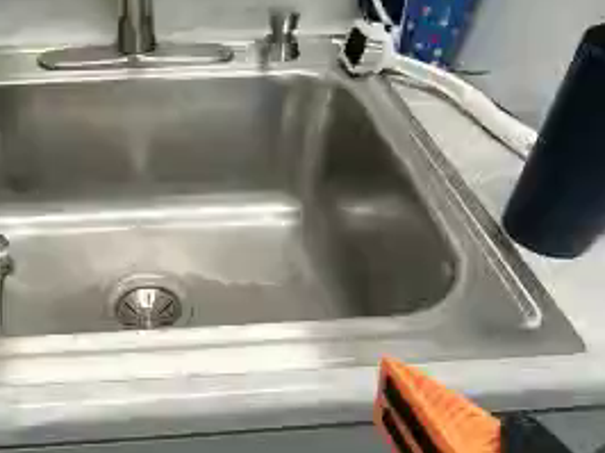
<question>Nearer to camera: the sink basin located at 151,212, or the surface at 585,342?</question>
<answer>Going with the surface at 585,342.</answer>
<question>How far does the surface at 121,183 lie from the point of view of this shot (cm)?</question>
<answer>Depth: 74.6 cm.</answer>
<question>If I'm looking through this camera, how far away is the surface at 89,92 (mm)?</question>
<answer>I'd estimate 664 mm.</answer>
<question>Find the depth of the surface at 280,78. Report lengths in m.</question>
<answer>Approximately 0.730 m.</answer>
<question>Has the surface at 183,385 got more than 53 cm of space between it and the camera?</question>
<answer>no</answer>
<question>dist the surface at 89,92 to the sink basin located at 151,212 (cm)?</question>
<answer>19.4 cm</answer>
